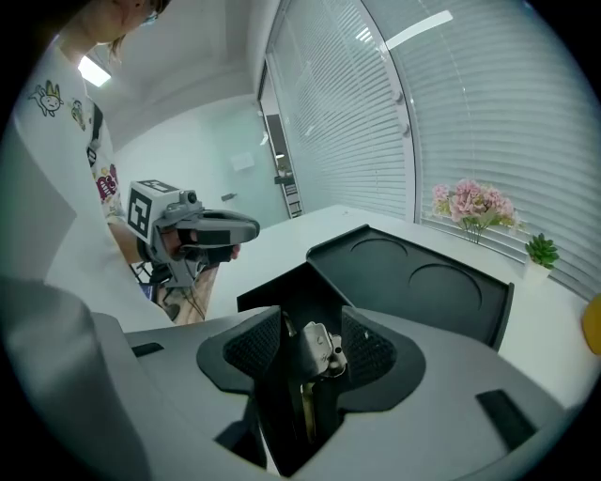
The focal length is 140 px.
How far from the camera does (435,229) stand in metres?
0.314

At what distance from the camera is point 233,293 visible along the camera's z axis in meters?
0.299

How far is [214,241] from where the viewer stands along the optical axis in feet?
0.534

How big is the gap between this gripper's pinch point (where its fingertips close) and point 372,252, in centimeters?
14.7

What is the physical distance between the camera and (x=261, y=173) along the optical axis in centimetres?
198.3

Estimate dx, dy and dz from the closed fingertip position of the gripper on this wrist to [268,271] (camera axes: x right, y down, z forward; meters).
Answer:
(-0.082, 0.031, 0.243)

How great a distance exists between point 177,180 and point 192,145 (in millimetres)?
537

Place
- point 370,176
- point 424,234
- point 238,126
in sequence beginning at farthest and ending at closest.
point 238,126, point 370,176, point 424,234

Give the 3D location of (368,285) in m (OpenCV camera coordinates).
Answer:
(0.074, 0.053, 0.147)

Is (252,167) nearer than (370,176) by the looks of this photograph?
No

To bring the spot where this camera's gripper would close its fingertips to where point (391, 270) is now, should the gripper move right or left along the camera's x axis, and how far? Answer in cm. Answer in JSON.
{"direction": "right", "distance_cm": 11.5}

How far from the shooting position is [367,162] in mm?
479

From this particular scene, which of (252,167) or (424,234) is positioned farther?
(252,167)

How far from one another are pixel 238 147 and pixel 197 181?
754 millimetres

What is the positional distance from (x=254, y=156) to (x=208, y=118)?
914mm

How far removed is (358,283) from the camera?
0.154 m

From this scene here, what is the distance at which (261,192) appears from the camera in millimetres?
2057

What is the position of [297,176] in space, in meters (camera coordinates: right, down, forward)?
(-0.056, -0.580, 1.259)

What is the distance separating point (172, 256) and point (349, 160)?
68.0 centimetres

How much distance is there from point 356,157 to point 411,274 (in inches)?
21.58

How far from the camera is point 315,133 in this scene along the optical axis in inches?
28.49

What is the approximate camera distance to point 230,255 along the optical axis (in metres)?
0.220

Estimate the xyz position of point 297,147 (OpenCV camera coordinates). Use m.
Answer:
(-0.049, -0.743, 1.037)

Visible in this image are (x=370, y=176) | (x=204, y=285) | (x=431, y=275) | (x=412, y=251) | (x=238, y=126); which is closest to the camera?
(x=431, y=275)

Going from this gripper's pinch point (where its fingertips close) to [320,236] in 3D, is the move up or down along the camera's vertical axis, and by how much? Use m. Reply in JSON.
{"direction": "up", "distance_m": 0.059}

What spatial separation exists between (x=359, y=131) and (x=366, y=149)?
83mm

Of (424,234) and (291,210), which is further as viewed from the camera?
(291,210)
